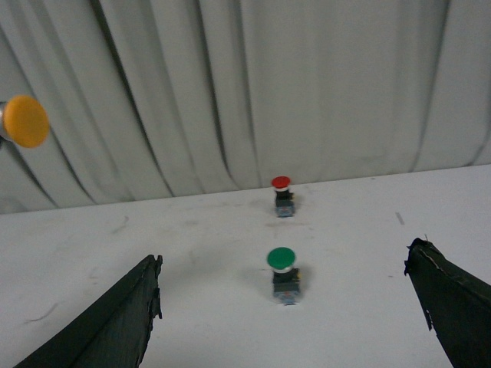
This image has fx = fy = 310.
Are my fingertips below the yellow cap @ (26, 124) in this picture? Yep
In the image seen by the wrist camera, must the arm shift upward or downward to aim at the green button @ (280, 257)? down
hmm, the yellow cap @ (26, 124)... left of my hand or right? left
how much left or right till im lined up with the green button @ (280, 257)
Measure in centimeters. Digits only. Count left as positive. -3.6
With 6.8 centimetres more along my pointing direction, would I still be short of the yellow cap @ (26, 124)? Yep
